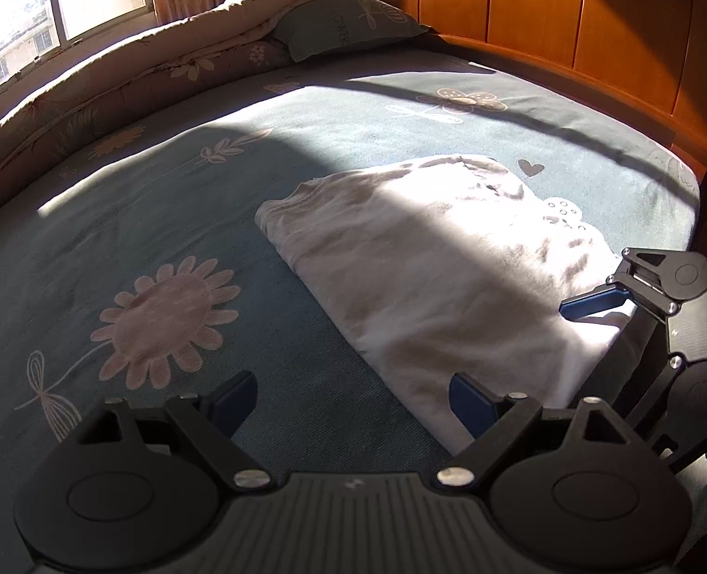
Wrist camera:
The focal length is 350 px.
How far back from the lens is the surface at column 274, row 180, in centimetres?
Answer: 39
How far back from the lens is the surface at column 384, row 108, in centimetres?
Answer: 52
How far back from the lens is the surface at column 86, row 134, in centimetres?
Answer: 63
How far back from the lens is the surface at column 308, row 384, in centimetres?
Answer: 22
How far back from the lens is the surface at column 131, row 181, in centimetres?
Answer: 44
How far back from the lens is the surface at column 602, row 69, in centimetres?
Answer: 51
